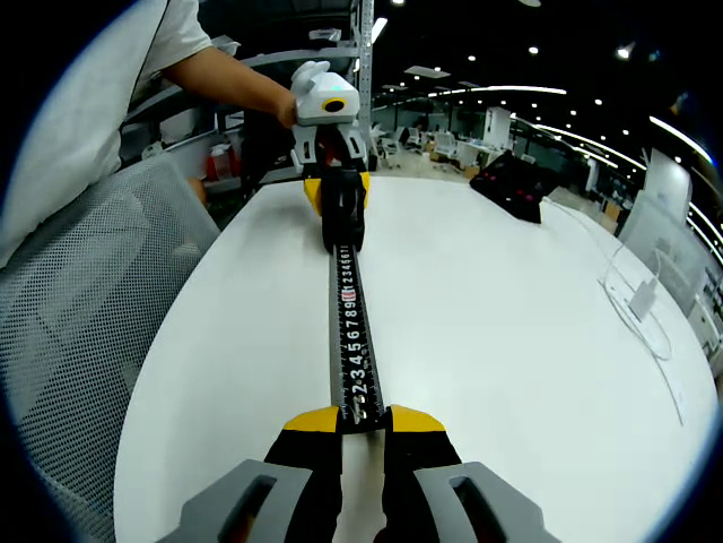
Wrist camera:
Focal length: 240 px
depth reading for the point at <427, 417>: 0.088m.
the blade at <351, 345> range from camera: 0.152m.
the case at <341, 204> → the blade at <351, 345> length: 0.144m.
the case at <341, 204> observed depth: 0.228m.
